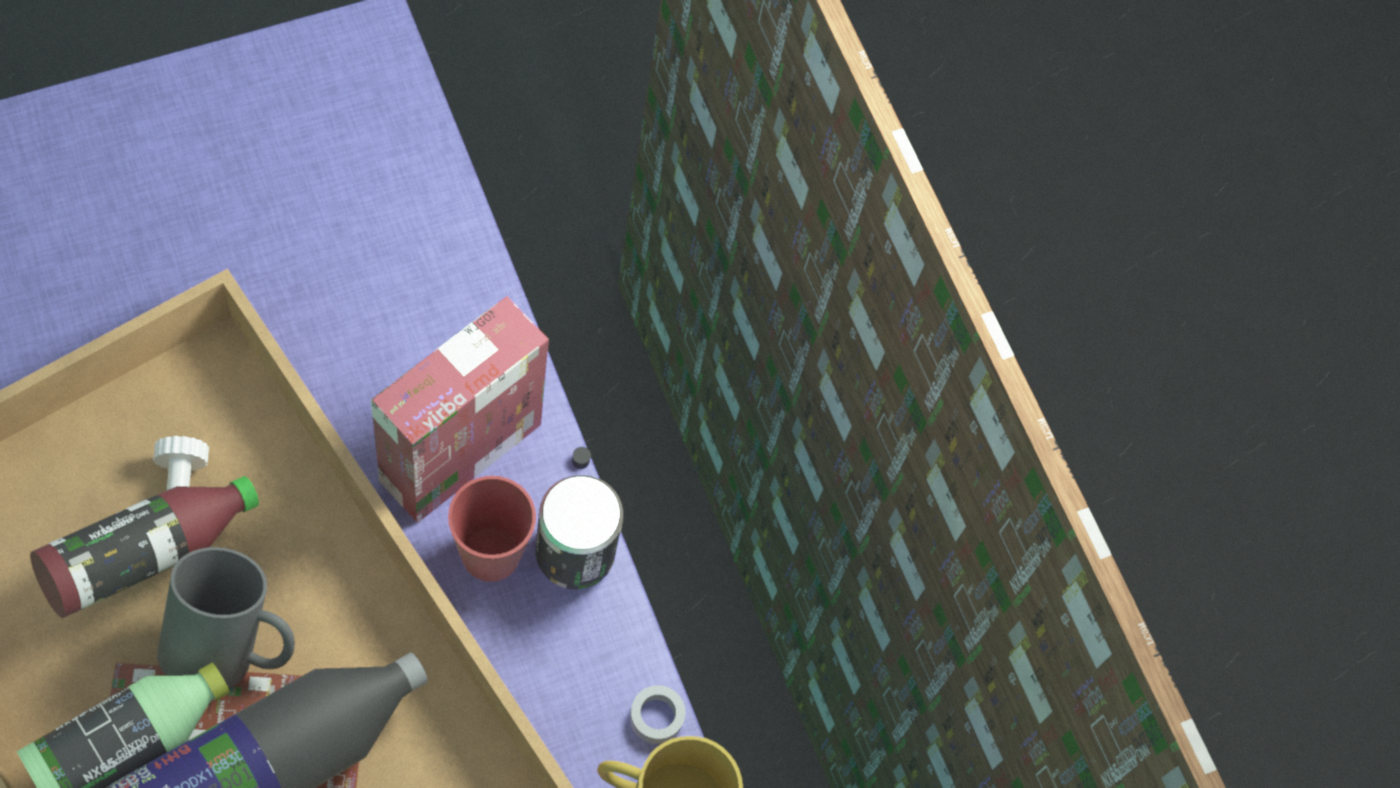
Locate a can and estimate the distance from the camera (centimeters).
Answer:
(578, 531), 181.5 centimeters

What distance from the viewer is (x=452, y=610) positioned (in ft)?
5.943

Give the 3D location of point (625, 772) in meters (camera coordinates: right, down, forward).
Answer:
(-0.063, 0.322, 1.764)

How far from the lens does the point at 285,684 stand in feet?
5.992

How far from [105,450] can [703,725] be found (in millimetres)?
1128

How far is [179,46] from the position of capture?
3139 millimetres

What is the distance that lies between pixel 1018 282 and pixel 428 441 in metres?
1.556

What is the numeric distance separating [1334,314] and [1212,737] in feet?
2.328

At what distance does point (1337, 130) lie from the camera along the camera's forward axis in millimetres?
3296

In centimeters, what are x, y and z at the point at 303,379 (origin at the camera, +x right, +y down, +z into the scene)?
(-37.5, -1.4, 196.2)

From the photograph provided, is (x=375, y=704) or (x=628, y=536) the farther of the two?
(x=628, y=536)

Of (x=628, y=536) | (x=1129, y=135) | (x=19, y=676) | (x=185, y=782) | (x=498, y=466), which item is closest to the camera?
(x=185, y=782)

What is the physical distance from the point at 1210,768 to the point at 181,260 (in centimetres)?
105.8

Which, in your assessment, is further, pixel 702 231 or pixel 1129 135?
pixel 1129 135

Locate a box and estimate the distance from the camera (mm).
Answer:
[460, 408], 1756 mm

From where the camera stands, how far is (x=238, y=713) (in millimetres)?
1740

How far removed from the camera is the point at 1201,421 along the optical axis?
3.069m

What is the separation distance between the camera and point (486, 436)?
1.869 metres

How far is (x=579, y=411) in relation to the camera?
297.3cm
